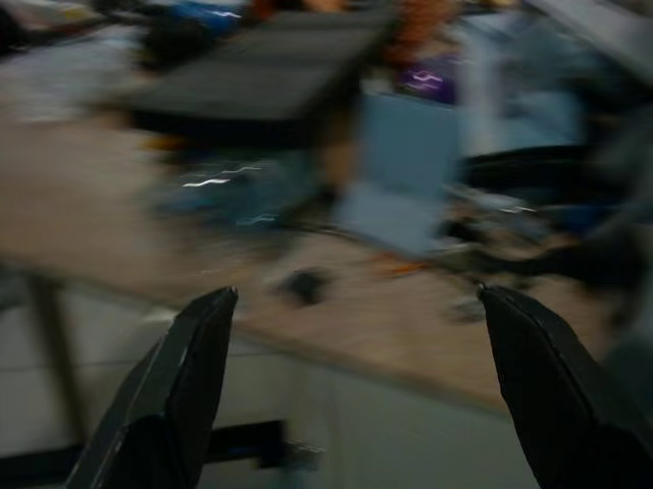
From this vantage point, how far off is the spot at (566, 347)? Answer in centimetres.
7.9 centimetres.
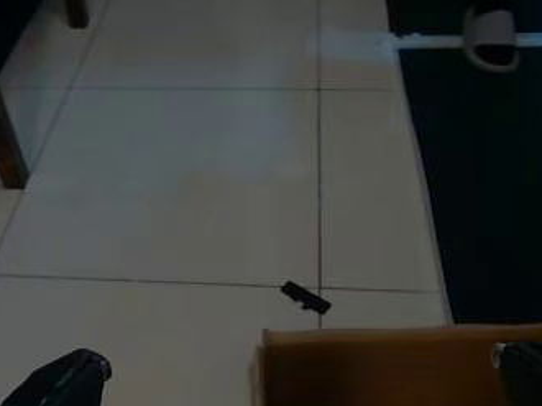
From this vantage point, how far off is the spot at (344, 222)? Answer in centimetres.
111.8 centimetres.
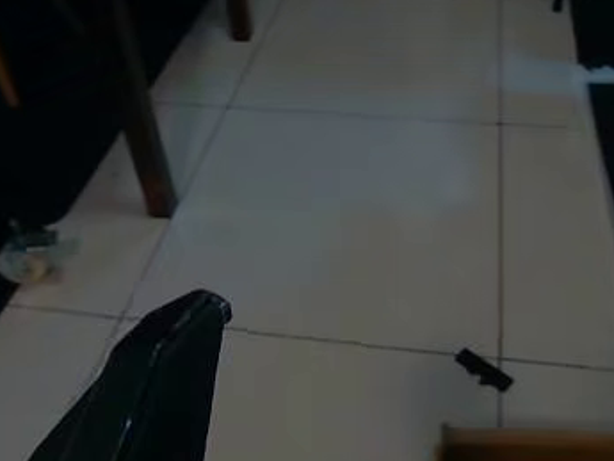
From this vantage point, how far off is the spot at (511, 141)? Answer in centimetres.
125.8 centimetres.
